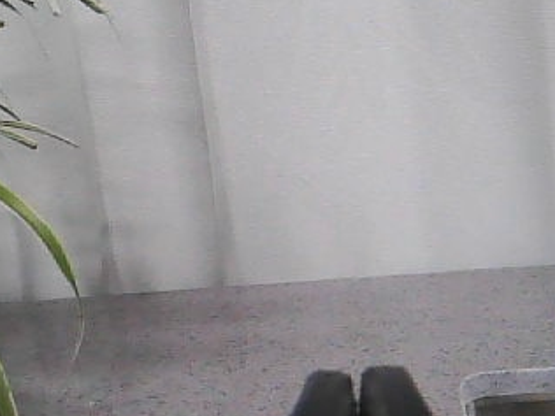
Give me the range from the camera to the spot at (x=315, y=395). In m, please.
about 0.105m
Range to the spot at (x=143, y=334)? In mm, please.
about 648mm
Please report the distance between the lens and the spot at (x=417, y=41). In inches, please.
about 25.9in
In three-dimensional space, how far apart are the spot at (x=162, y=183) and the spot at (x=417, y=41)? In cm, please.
about 23.4cm
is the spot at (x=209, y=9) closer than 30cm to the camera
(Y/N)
N
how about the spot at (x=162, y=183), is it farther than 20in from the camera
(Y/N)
Y
